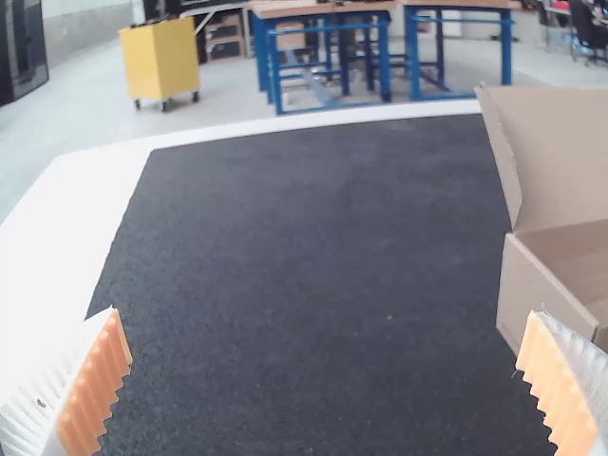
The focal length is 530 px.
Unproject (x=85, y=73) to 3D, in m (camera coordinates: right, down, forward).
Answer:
(-3.522, -2.376, 6.500)

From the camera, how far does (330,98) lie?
3.585m

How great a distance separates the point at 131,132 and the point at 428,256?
147.07 inches

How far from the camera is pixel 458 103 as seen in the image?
1104 mm

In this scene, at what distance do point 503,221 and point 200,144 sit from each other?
0.583 metres

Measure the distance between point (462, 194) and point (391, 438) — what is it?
1.349ft

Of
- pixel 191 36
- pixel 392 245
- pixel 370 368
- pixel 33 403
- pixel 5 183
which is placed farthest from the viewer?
pixel 191 36

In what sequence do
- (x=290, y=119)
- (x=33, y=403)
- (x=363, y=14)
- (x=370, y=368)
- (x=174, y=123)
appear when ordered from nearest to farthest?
(x=33, y=403) < (x=370, y=368) < (x=290, y=119) < (x=363, y=14) < (x=174, y=123)

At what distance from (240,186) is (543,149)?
1.501 ft

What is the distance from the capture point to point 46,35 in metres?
6.245

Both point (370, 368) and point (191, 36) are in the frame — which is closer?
point (370, 368)

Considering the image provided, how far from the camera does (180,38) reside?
13.776ft

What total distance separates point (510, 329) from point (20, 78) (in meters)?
7.610

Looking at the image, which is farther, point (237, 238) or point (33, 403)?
point (237, 238)

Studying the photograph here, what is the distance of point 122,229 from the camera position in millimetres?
639

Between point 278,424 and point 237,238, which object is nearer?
point 278,424

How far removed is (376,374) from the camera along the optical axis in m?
0.383

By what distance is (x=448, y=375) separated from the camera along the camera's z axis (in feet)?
1.228

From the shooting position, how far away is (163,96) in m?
4.256

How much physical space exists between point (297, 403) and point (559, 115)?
31.7 centimetres

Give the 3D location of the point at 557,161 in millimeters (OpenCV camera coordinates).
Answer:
(188, -63, 390)

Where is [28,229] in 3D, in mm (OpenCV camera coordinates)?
(-453, -12, 670)

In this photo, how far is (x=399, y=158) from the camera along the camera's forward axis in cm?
79.7
